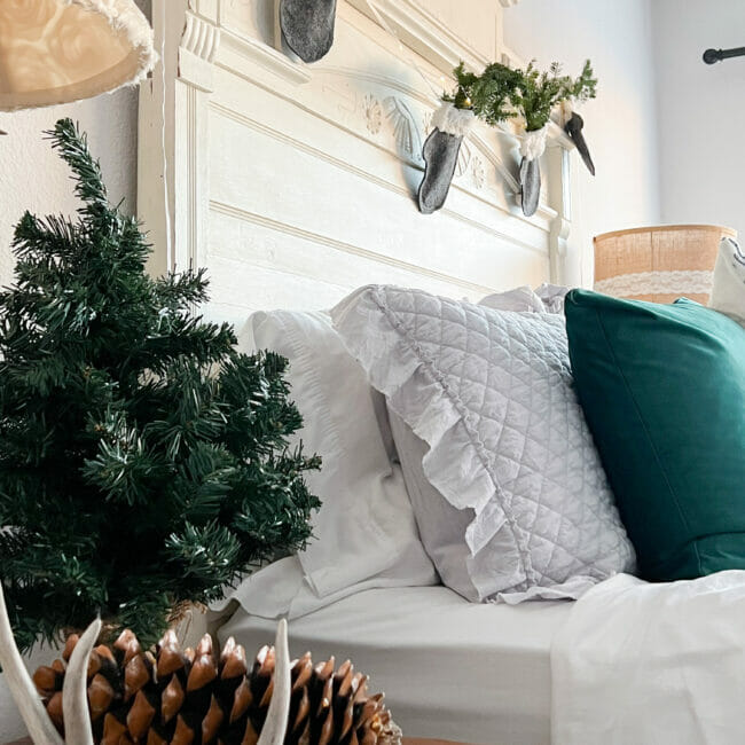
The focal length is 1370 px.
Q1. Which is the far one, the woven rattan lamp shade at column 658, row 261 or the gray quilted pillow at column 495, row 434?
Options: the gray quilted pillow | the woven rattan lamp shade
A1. the woven rattan lamp shade

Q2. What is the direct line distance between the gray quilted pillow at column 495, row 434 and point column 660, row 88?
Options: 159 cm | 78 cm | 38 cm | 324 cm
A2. 324 cm

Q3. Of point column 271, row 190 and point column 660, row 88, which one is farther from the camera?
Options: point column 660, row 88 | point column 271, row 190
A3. point column 660, row 88

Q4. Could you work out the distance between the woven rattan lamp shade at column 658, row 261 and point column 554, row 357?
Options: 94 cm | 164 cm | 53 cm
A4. 164 cm

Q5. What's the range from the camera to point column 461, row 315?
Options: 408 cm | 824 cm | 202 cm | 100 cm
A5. 202 cm

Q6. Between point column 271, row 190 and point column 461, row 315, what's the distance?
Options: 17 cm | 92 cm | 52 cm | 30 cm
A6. 52 cm

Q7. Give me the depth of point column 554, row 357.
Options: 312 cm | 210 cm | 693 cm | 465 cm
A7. 210 cm

